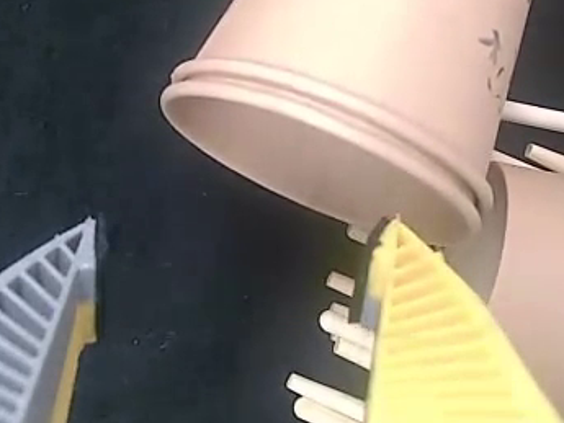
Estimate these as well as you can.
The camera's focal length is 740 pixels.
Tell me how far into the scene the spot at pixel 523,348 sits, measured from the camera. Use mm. 155 mm
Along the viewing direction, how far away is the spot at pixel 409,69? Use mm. 138 mm
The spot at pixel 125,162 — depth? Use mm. 195 mm
